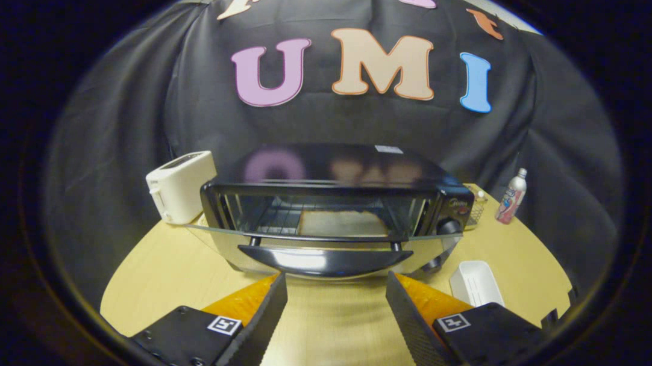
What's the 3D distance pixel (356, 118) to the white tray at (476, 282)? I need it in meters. About 0.635m
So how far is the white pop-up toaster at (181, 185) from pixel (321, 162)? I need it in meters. About 0.361m
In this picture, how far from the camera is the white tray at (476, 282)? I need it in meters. About 0.220m
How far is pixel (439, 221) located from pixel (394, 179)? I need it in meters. About 0.082m
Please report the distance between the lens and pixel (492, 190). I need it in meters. About 0.705m
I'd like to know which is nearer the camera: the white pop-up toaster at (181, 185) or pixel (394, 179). Pixel (394, 179)
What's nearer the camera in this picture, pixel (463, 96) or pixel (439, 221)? Pixel (439, 221)
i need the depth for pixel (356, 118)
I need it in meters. About 0.646m
